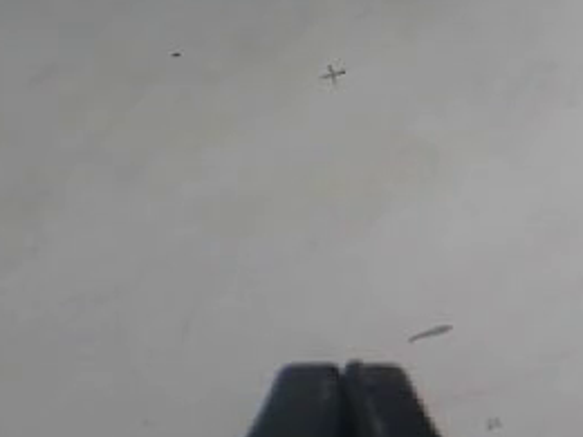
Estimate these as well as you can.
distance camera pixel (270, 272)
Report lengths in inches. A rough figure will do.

13 inches.

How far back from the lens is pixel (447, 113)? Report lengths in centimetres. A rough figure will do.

38 centimetres.

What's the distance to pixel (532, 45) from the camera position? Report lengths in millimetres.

401 millimetres.

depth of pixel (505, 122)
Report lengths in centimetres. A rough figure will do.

38 centimetres.

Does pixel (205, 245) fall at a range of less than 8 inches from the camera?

Nope.

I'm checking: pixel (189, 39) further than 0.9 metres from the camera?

Nope.

